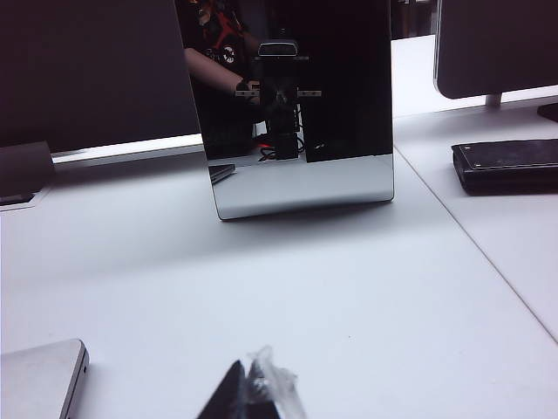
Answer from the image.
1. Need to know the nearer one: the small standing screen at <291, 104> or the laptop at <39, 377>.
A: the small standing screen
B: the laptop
B
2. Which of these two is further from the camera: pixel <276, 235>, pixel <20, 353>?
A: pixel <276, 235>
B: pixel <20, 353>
A
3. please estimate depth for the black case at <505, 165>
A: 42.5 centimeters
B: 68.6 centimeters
A
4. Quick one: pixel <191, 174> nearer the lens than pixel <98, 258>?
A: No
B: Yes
A
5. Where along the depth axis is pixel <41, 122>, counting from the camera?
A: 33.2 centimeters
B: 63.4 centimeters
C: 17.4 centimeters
B
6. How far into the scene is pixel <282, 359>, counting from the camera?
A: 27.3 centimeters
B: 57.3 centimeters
A
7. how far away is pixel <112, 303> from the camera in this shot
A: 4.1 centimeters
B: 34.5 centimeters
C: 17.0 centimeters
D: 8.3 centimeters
B
